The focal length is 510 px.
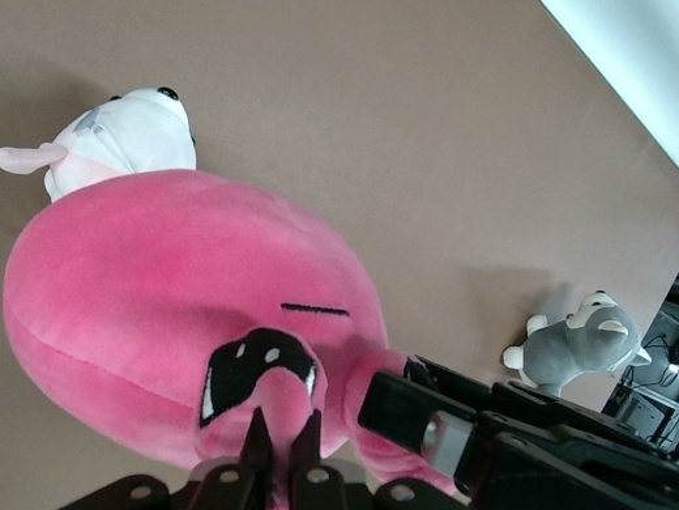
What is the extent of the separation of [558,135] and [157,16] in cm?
60.9

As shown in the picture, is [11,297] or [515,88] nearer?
[11,297]

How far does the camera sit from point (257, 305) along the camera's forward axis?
195mm

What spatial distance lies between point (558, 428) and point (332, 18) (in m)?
0.50

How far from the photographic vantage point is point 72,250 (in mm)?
191

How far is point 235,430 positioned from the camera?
5.89 inches

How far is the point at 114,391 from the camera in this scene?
0.18m

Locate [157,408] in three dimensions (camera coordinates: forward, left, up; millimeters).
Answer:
(176, 65, -55)

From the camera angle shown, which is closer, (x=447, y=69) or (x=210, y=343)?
(x=210, y=343)

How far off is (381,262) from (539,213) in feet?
1.02

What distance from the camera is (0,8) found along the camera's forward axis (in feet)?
1.34

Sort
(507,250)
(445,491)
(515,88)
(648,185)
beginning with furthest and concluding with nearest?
(648,185) > (507,250) > (515,88) > (445,491)

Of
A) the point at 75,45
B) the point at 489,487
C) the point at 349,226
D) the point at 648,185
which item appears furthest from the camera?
the point at 648,185

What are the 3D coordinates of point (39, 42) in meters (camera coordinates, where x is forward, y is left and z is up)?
(0.428, 0.260, 0.184)

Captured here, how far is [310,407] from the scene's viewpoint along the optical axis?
5.97 inches

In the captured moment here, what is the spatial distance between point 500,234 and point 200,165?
483 mm

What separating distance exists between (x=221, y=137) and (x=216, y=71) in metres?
0.07

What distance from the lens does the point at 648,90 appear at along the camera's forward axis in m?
0.88

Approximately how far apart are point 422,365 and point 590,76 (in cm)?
75.7

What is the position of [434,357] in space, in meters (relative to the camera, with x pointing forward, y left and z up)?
(0.799, -0.148, -0.161)

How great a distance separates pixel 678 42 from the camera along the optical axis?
2.793 feet

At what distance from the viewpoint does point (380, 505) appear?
0.353ft

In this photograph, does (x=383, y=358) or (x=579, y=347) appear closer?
(x=383, y=358)
